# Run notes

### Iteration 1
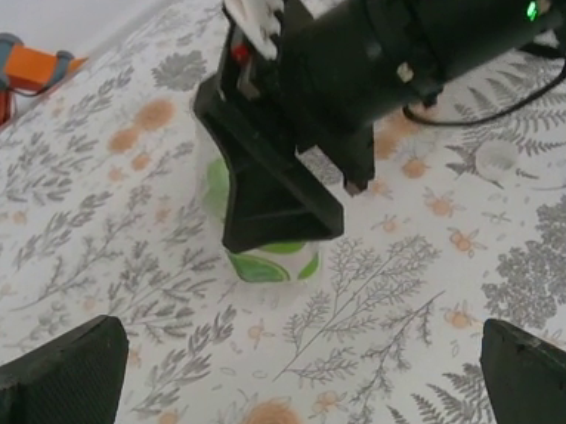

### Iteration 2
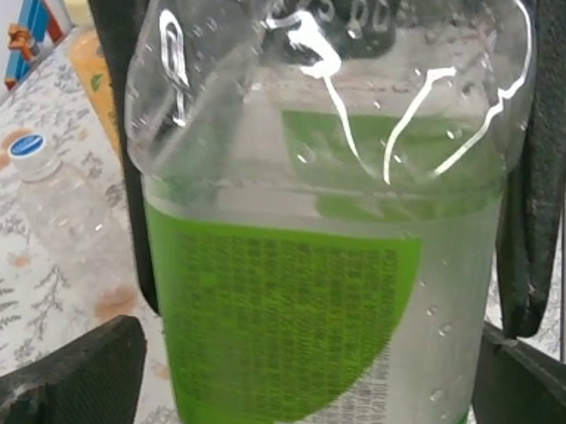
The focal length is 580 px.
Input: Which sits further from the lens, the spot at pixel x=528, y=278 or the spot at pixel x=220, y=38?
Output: spot at pixel x=528, y=278
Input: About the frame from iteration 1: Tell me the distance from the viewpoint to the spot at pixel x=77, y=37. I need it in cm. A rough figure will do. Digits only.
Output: 68
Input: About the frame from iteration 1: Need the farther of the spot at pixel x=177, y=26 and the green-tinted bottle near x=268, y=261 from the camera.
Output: spot at pixel x=177, y=26
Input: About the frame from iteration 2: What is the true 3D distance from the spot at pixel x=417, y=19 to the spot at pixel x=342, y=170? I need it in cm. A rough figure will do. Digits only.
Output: 2
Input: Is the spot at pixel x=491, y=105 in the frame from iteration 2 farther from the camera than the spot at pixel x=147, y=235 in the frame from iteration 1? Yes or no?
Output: No
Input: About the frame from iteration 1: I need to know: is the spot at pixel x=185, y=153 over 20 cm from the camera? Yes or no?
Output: Yes
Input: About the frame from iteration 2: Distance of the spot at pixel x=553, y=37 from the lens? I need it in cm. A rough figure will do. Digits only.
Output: 10
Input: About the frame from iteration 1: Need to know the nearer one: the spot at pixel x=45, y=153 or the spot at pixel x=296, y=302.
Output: spot at pixel x=296, y=302
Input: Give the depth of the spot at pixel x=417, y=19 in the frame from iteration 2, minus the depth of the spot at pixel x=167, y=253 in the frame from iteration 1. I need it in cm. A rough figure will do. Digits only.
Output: -41
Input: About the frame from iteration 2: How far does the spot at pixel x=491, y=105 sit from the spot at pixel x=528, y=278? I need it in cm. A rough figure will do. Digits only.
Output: 4
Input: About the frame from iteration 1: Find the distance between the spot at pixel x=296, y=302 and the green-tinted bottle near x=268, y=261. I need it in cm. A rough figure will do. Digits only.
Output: 7
